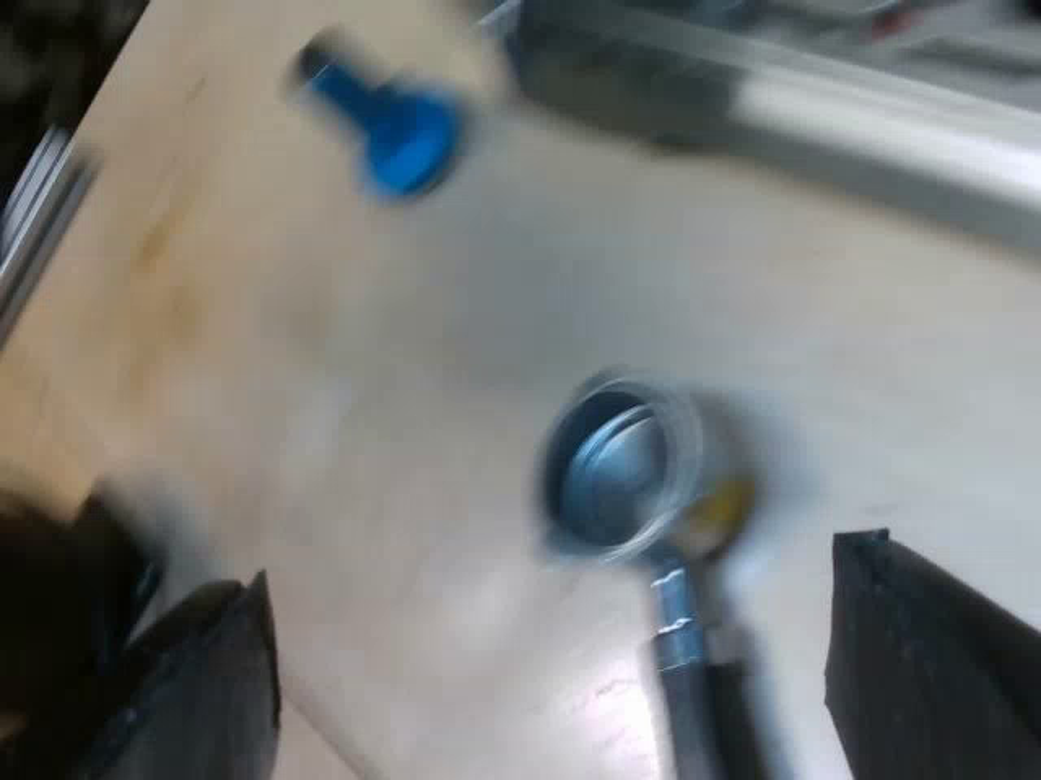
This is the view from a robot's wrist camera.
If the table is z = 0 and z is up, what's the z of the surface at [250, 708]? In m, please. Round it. Its height is 0.23 meters.
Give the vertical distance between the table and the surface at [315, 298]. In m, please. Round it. Its height is 0.00 meters.
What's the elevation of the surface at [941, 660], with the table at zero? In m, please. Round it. It's 0.21 meters up.
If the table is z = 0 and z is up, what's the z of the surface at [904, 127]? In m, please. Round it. It's 0.05 meters up.
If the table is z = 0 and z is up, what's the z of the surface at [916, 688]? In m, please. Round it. Its height is 0.21 meters.
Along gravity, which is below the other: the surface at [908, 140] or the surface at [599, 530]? The surface at [599, 530] is lower.
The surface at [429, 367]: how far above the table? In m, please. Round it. Its height is 0.00 meters.
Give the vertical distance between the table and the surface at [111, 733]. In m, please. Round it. It's 0.26 meters up.
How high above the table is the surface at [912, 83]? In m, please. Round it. It's 0.06 meters up.
